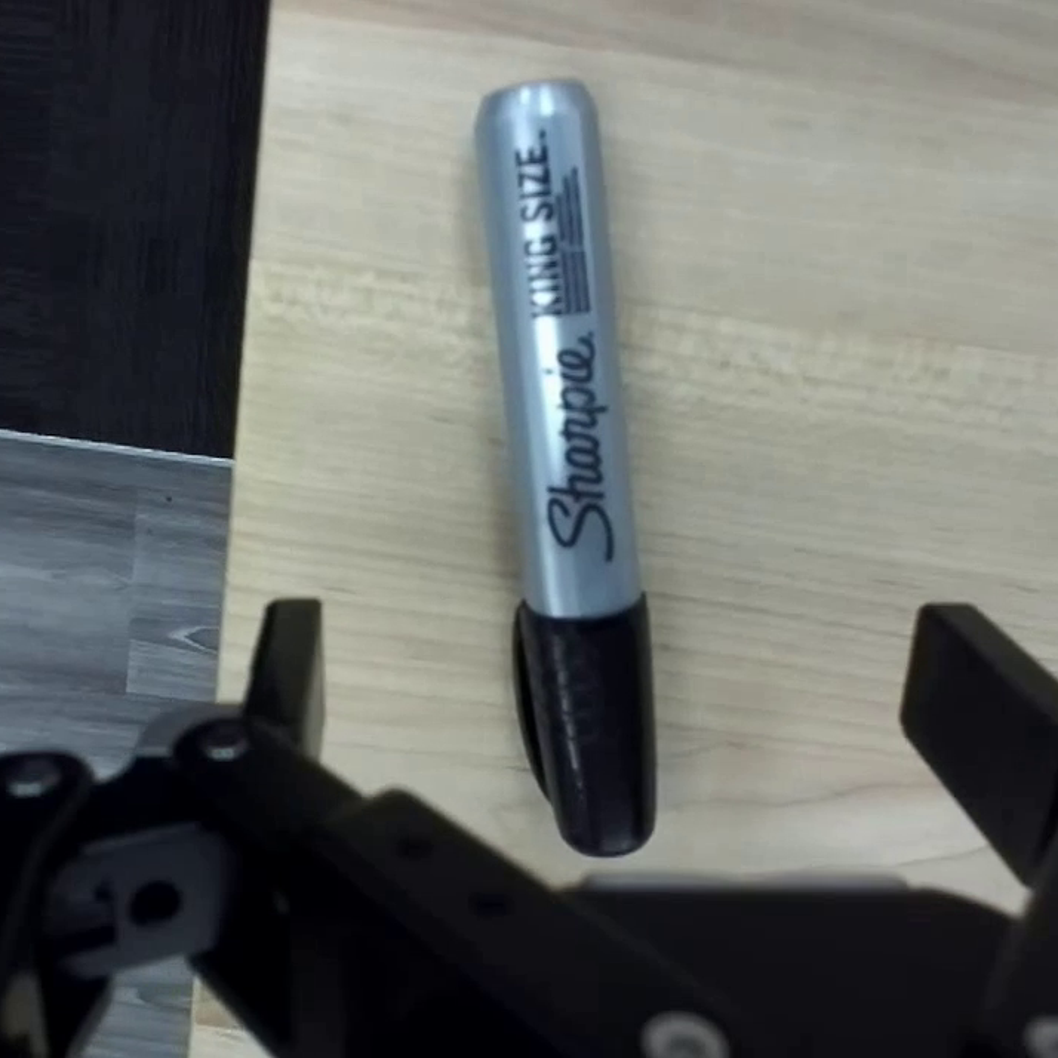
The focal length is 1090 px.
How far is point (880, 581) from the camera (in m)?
0.210
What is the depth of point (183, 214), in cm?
98.8
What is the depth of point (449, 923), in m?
0.083
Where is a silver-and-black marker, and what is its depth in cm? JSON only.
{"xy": [583, 652], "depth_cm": 19.4}
